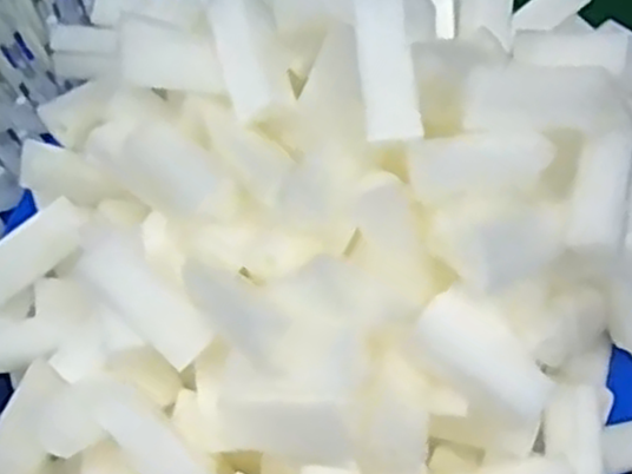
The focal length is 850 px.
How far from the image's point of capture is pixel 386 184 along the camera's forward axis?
26.3cm

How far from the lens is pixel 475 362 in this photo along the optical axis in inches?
9.93

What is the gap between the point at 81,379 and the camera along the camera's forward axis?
0.278 meters

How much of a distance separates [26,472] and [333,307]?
110mm

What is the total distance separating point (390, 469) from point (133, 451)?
8.2 centimetres

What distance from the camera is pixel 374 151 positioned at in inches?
10.42

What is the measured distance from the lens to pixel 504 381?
253 millimetres

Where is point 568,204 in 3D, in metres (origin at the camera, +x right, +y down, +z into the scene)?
(0.085, -0.010, 0.280)

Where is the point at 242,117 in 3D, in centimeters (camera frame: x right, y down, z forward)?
(-2.3, -3.8, 29.3)

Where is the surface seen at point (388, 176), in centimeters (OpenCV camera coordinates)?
(2.3, -1.7, 26.4)

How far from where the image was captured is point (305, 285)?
0.253 meters

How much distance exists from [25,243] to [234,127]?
0.084 metres

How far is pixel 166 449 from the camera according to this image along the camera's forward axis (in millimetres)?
266

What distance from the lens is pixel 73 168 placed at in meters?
0.323

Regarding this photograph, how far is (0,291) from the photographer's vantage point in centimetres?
30.6
